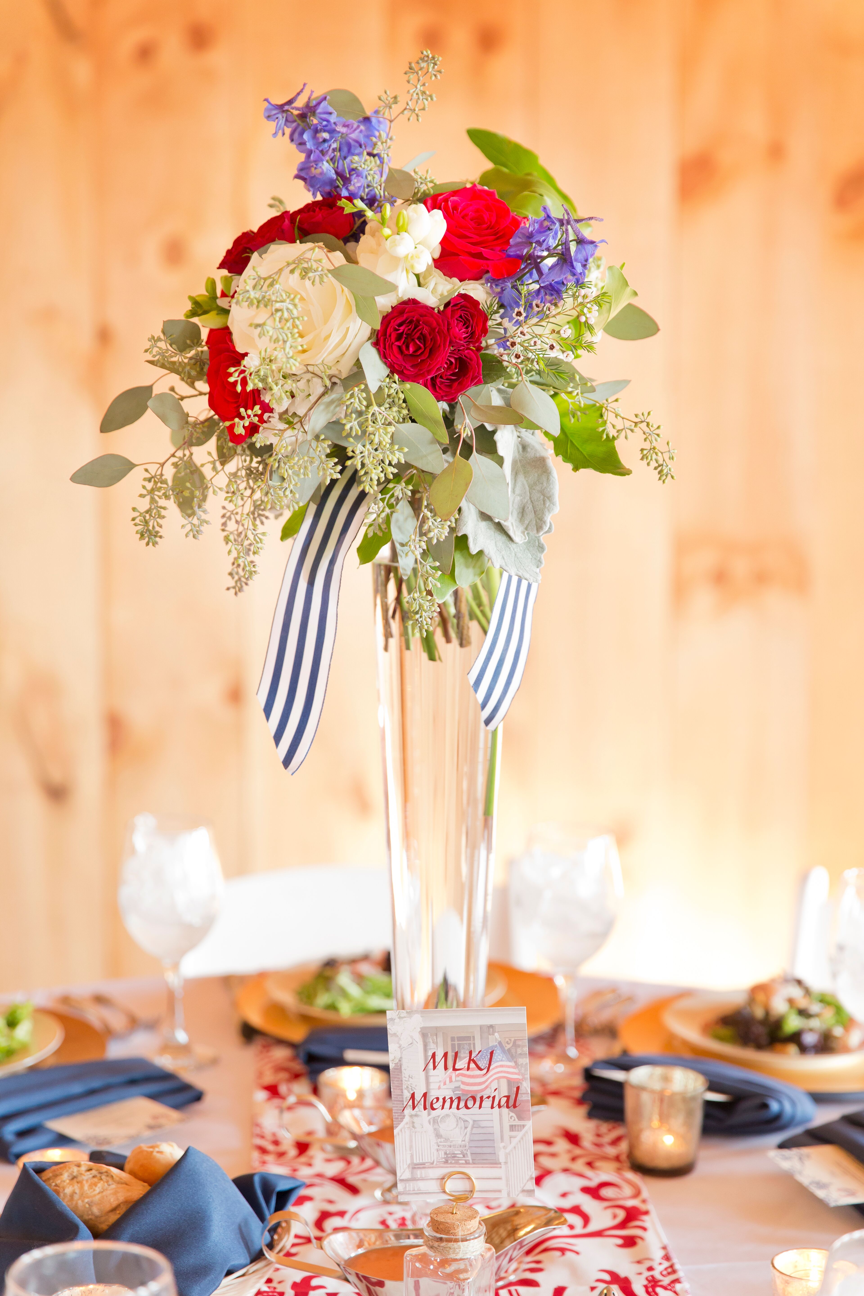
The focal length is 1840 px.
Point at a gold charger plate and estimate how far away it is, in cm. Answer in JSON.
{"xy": [302, 1025], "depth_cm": 196.0}
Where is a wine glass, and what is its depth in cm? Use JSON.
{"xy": [170, 910], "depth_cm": 185.9}
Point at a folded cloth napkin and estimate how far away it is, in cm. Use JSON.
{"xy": [722, 1080], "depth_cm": 173.0}
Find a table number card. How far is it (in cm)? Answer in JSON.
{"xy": [461, 1101], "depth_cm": 144.2}
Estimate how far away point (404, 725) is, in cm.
156.7
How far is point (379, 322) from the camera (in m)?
1.45
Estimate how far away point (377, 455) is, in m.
1.44
